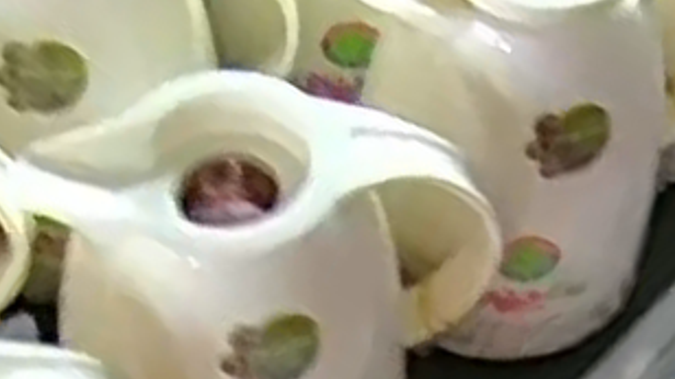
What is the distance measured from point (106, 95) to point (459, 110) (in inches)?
6.02

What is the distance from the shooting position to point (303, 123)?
0.595 meters

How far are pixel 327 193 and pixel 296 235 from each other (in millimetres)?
19

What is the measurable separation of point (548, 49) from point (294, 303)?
149 mm

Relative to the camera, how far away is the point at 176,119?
1.953ft

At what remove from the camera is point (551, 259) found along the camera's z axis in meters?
0.696

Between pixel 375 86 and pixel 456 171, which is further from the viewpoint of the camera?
pixel 375 86

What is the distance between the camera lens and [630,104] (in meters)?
0.673

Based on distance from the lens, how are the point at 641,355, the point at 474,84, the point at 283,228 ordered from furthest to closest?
the point at 641,355
the point at 474,84
the point at 283,228

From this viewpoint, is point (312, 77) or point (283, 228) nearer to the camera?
point (283, 228)

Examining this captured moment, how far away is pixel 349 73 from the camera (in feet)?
2.563

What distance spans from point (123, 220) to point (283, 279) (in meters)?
0.062

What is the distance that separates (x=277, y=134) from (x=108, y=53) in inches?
4.26

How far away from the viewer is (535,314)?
71.9cm

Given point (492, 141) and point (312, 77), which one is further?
point (312, 77)

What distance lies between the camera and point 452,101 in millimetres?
654

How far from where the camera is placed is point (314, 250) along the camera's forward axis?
0.572m

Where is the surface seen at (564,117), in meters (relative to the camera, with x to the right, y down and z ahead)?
(0.094, -0.030, 0.635)

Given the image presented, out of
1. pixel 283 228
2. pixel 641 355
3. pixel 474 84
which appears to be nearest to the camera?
pixel 283 228

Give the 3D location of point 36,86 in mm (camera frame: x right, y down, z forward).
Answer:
(-128, -44, 659)

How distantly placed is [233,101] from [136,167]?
45 millimetres

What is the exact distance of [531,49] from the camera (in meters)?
0.622

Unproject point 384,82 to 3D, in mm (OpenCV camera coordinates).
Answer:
(20, -47, 669)
